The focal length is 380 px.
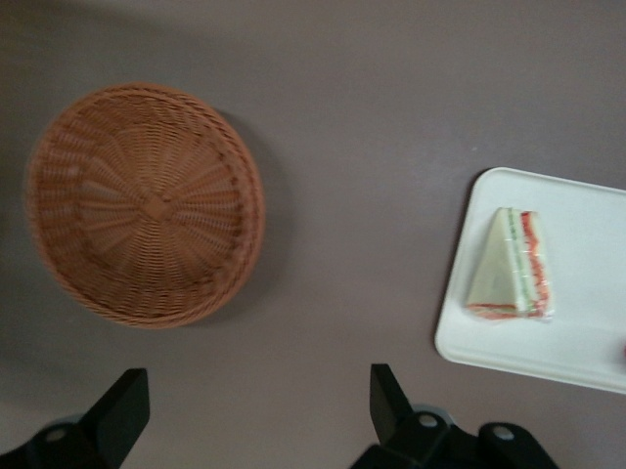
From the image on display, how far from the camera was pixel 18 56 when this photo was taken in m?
0.480

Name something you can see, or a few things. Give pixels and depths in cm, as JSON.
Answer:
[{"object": "basket", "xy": [148, 205], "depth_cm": 48.9}, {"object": "wrapped sandwich", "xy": [511, 267], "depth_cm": 43.4}, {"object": "tray", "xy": [577, 333], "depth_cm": 50.8}]

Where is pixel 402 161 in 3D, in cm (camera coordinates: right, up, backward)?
(11.1, 9.9, -48.4)

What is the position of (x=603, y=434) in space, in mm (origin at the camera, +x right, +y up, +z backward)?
(400, -272, -527)

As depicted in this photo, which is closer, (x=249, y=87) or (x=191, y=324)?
(x=249, y=87)

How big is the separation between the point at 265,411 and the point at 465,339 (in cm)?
29.8

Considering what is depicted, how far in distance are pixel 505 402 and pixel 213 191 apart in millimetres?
492

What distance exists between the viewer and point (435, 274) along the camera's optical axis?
0.505m

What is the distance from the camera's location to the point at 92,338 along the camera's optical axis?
1.757 feet

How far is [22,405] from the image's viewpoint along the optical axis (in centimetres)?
55.6

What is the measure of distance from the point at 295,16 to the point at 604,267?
0.509 metres

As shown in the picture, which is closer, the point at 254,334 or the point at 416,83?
the point at 416,83

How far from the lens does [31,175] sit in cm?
44.6

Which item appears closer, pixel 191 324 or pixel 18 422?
pixel 191 324

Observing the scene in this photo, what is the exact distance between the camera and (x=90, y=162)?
482mm

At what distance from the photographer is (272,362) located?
0.531m

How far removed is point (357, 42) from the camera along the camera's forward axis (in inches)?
18.26

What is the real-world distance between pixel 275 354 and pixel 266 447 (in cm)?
14.7
